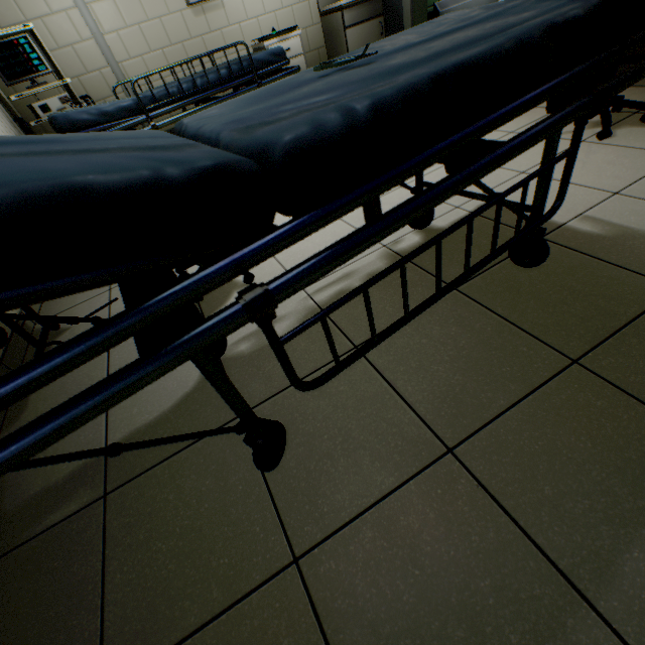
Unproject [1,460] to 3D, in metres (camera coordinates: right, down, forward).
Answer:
(-0.43, 0.18, 0.43)

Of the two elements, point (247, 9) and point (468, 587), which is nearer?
point (468, 587)

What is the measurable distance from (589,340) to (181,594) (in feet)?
4.60

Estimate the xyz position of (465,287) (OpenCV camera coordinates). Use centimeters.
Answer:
(60, -15, 136)

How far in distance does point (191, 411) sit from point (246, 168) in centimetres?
103

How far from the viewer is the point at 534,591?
68 centimetres

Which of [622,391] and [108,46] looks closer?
[622,391]

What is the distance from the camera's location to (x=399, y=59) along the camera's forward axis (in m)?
0.86

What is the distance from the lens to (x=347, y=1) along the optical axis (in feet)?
12.7

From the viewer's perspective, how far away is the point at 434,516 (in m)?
0.81

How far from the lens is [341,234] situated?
1923 millimetres

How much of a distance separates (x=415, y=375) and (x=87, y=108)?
2895 mm

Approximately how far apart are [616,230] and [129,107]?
3.14 m

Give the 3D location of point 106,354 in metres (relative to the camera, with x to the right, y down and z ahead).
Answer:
(-1.10, 0.16, 1.64)

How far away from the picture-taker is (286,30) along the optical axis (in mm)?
3781

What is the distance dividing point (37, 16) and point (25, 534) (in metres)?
4.80

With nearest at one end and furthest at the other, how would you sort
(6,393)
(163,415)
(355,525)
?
1. (6,393)
2. (355,525)
3. (163,415)

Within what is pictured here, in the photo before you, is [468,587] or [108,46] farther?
[108,46]

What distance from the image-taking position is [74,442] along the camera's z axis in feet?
4.18

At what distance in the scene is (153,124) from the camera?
2.51 m

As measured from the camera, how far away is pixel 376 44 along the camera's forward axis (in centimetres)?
115

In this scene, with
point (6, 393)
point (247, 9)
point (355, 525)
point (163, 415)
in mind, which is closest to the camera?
point (6, 393)

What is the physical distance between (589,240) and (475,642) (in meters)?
1.49
